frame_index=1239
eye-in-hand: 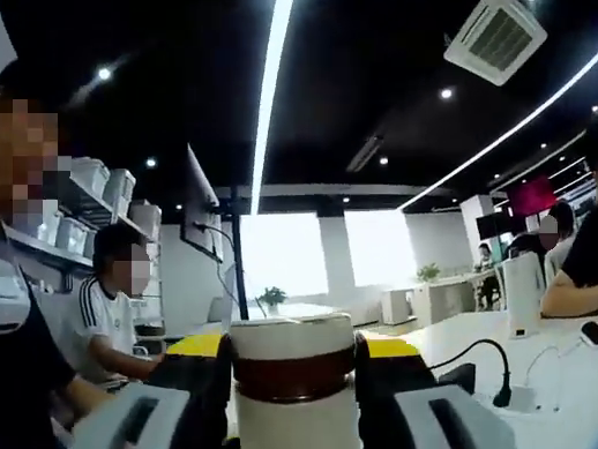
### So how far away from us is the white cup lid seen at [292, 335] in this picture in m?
approx. 0.09 meters

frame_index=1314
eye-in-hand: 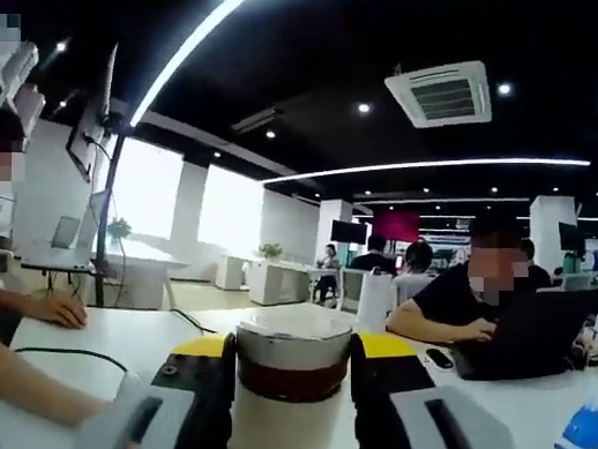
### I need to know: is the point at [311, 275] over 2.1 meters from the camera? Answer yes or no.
yes

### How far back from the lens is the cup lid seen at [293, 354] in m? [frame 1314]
approx. 0.09 meters

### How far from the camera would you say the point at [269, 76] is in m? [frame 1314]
approx. 2.55 meters

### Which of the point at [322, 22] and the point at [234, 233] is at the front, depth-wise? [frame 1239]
the point at [234, 233]

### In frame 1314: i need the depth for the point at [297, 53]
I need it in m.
approx. 2.11 meters

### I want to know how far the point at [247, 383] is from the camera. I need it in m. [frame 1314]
approx. 0.09 meters

